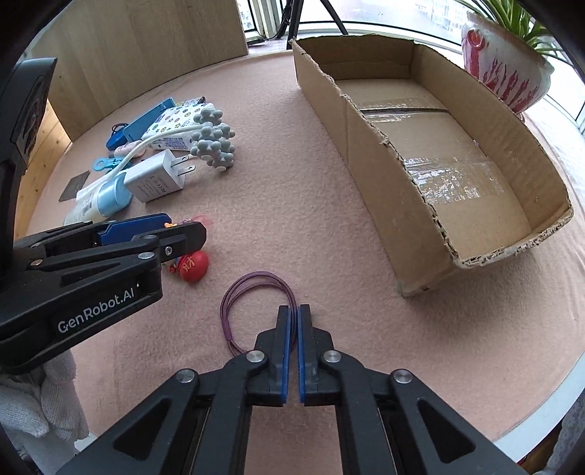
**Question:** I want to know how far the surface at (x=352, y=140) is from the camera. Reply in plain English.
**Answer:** The distance between the camera and the surface at (x=352, y=140) comes out to 12.0 centimeters.

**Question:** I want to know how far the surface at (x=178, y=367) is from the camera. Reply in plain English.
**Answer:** The distance between the camera and the surface at (x=178, y=367) comes out to 12.1 centimeters.

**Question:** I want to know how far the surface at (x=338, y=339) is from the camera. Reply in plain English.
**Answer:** The distance between the camera and the surface at (x=338, y=339) comes out to 11.8 centimeters.

